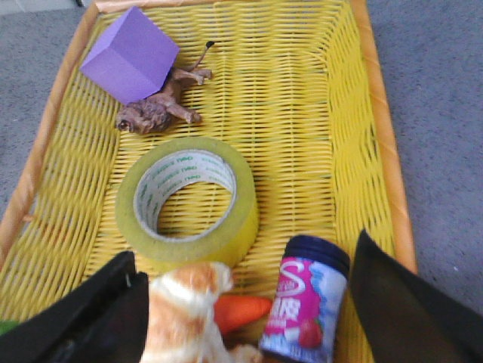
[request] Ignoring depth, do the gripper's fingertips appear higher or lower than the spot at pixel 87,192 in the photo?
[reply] Lower
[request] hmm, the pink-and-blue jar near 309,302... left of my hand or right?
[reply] Right
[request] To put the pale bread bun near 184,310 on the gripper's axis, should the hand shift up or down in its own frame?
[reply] Down
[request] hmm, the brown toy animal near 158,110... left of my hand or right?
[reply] Left
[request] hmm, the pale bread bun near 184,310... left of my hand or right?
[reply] Left
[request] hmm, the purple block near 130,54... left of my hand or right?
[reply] Left
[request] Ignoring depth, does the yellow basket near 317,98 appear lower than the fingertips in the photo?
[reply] No
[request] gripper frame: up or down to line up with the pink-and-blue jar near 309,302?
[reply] Down
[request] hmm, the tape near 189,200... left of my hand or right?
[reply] Left
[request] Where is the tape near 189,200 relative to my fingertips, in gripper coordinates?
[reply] Left 5.1 cm, down 7.5 cm, forward 21.6 cm
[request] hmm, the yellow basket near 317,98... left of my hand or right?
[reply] Right
